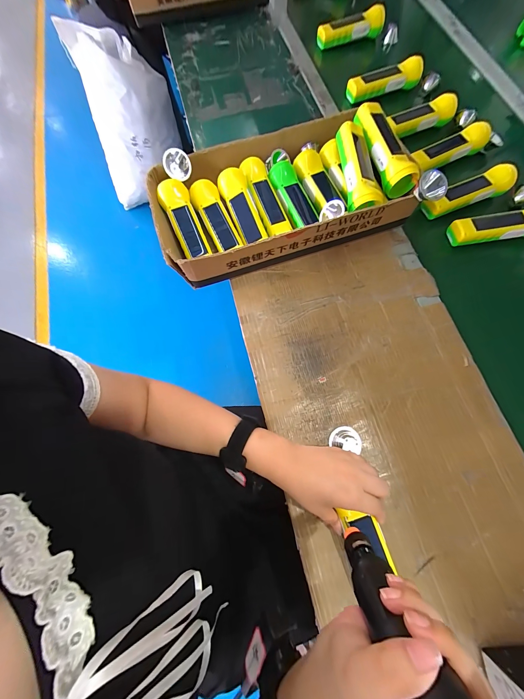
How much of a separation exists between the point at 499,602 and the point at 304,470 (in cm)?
29.3

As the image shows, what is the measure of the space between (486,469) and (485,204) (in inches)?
19.84

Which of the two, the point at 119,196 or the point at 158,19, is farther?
the point at 119,196

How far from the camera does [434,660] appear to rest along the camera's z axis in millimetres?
136

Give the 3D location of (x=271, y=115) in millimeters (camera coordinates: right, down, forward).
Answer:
(23, -565, 614)

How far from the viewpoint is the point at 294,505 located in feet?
1.107

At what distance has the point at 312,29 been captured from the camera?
921mm

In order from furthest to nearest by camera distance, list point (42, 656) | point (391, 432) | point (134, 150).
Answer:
point (134, 150) > point (391, 432) > point (42, 656)

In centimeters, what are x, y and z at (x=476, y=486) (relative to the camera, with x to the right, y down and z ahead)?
(29.0, 18.5, 34.4)

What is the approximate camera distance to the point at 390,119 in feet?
1.757

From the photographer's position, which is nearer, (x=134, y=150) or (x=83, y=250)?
(x=134, y=150)

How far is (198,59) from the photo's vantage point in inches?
25.56

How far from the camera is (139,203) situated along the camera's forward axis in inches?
51.00

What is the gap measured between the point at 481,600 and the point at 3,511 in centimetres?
48.8

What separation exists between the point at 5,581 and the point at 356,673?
0.195m

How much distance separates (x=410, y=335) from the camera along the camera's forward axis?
41.1cm

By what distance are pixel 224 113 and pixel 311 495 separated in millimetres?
792

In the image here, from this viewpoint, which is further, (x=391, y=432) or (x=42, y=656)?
(x=391, y=432)

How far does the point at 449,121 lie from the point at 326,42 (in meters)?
0.404

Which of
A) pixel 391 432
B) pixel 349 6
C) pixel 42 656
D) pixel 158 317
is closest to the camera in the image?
pixel 42 656

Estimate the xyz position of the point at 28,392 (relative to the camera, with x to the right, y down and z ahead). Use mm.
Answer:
(-150, 28, 163)

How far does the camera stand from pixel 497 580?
1.022 ft

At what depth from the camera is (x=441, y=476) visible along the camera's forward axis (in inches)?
13.72
